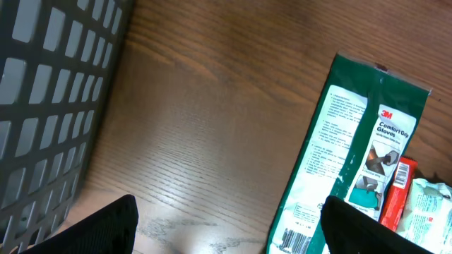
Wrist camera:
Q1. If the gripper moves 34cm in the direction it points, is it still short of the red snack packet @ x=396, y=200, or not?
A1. No

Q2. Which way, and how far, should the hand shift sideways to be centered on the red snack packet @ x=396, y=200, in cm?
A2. 22.5cm to the right

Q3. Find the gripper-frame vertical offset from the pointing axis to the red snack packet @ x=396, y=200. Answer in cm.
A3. 14.8cm down

